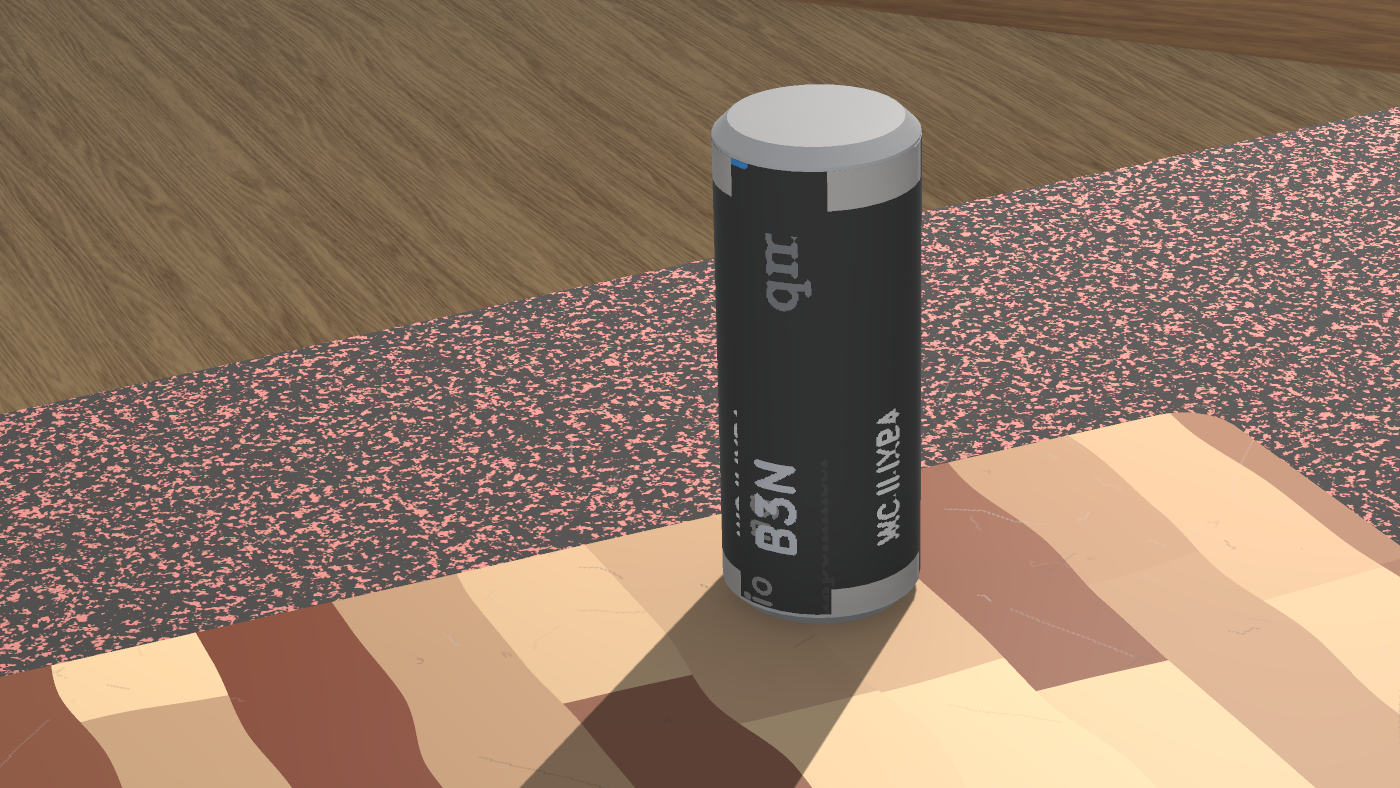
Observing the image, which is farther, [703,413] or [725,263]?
[703,413]

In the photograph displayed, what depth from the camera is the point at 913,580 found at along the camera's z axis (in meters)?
0.85

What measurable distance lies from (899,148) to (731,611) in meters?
0.14

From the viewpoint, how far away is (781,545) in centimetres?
82.9

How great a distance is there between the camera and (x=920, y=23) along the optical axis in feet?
13.69

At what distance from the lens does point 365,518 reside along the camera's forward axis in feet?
2.98

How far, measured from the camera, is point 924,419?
0.96 m

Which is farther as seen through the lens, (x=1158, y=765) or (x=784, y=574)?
(x=784, y=574)

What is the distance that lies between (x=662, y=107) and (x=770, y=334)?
10.263 ft

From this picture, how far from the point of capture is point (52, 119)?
393.2cm

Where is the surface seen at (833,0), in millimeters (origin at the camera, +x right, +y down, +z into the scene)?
(177, -522, 4243)

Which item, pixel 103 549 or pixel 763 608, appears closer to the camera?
pixel 763 608

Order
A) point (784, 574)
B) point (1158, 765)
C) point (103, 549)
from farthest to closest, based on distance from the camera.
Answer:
point (103, 549) → point (784, 574) → point (1158, 765)

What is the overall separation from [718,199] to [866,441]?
7.3 cm

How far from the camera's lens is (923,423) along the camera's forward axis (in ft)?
3.13

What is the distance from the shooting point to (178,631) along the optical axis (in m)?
0.85

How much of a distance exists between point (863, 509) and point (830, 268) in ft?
0.23

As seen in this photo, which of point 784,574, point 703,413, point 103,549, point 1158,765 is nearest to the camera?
point 1158,765

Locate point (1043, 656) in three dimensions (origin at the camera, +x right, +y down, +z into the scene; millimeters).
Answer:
(88, 68, 823)

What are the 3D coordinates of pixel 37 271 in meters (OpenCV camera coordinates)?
(-0.725, -0.134, 3.499)

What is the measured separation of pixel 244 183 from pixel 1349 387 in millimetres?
2857

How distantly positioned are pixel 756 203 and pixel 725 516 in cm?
9.6

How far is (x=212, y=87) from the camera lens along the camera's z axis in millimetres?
4022
